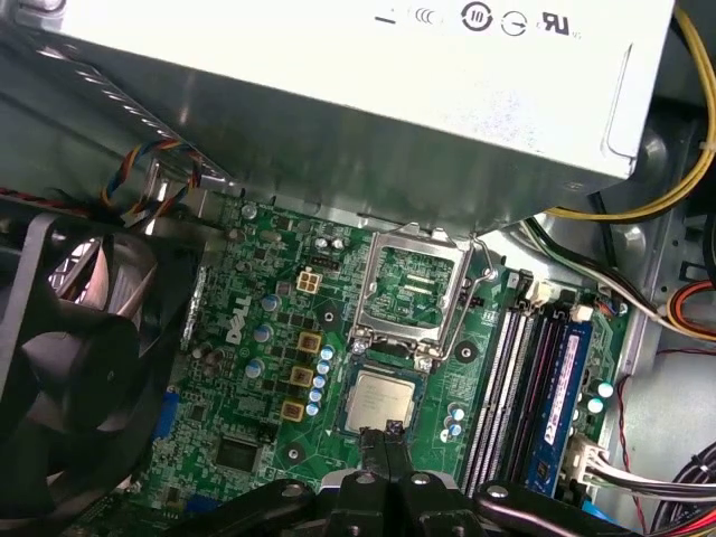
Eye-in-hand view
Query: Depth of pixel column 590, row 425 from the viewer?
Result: Close to 23.2 cm.
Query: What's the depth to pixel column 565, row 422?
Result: Close to 20.3 cm.
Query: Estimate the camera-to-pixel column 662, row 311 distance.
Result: I'd estimate 21.9 cm.
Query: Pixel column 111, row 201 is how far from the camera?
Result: Roughly 16.7 cm.
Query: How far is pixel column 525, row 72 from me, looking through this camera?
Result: I'd estimate 9.5 cm.
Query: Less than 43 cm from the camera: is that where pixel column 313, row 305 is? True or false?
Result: true
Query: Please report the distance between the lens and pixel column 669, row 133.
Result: Its depth is about 24.6 cm.
